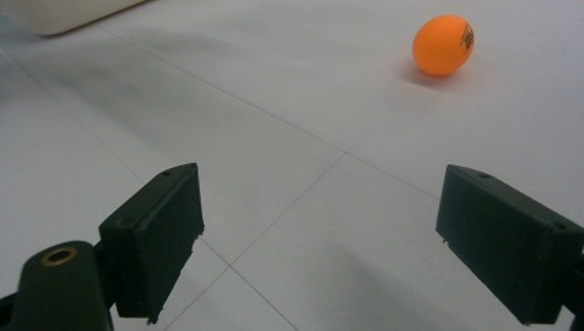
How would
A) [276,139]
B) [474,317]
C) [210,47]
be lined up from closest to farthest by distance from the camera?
[474,317] → [276,139] → [210,47]

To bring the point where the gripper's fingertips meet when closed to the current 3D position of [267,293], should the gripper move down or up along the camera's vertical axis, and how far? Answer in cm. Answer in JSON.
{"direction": "down", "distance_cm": 4.9}

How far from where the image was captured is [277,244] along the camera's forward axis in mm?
145

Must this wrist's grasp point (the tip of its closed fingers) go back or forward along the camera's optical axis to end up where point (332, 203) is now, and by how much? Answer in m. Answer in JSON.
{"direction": "forward", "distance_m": 0.045}

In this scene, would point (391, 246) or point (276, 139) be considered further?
point (276, 139)

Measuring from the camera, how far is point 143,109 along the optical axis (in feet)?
0.756

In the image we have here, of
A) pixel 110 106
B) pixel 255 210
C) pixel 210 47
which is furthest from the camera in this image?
pixel 210 47

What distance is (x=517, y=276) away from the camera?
67mm

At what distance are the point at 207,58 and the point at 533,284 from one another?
27.8cm

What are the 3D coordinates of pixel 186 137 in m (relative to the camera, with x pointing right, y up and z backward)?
(-0.071, 0.019, -0.204)

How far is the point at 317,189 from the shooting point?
16.4 centimetres

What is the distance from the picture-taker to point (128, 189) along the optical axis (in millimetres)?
176

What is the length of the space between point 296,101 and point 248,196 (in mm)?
89

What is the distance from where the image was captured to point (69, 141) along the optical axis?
8.30 inches

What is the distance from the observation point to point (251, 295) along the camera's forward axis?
0.424 ft

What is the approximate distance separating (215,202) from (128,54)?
0.725ft

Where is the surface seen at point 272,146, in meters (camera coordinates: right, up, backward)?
(-0.012, 0.012, -0.190)

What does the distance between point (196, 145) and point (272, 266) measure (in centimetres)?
10.0

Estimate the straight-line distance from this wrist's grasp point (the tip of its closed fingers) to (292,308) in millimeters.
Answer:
55

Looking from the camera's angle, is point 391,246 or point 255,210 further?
point 255,210

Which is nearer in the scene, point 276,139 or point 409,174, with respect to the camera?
point 409,174

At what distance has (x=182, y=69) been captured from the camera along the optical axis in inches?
10.50

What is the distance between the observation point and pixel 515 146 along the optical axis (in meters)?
0.173

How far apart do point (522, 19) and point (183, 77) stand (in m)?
0.313

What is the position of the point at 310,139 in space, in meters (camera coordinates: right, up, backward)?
(0.012, 0.016, -0.191)

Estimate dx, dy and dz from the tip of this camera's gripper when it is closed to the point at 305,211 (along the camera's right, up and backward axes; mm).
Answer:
(-2, -18, -43)

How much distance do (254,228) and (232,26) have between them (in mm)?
251
